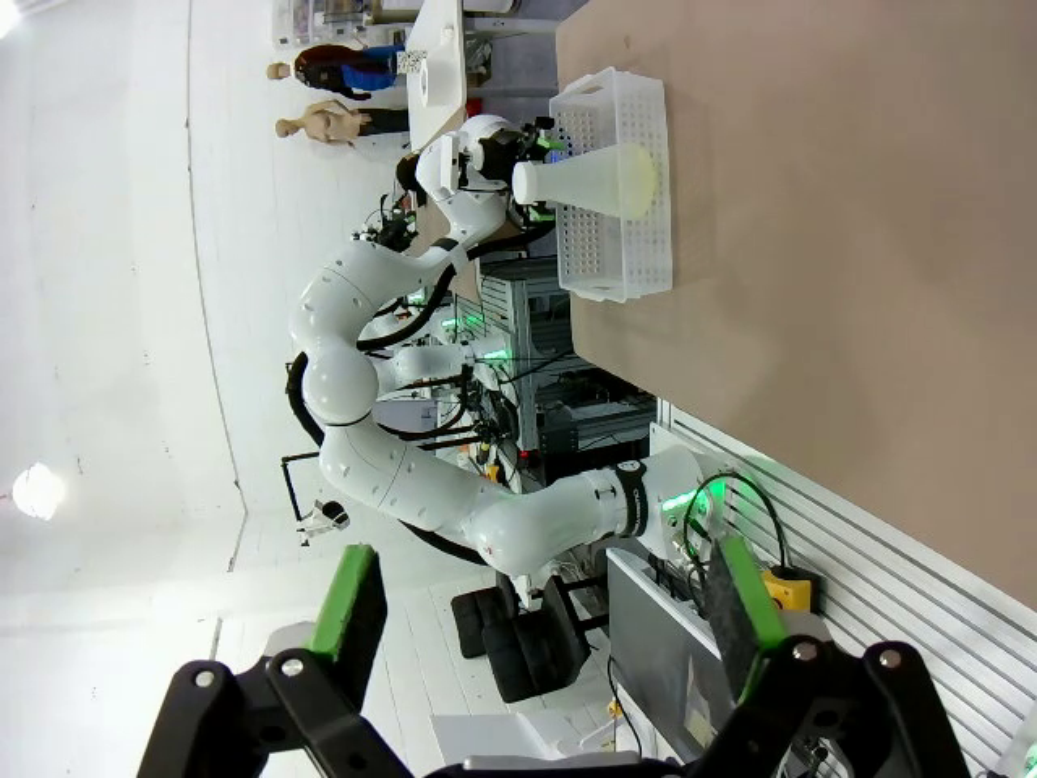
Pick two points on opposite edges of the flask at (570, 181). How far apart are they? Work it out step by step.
Real span ~ 17.9 cm
Edge pixels: (512, 181), (658, 181)
Apparent span = 658 - 512 = 146 px
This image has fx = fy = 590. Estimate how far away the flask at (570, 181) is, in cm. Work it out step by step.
Distance = focal length * real span / apparent span = 590 * 17.9 / 146 = 72.3 cm
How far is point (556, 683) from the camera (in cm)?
252.7
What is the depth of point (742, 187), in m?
0.553
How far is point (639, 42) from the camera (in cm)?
65.9
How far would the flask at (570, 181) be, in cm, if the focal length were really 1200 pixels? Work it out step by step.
Distance = focal length * real span / apparent span = 1200 * 17.9 / 146 = 147.1 cm
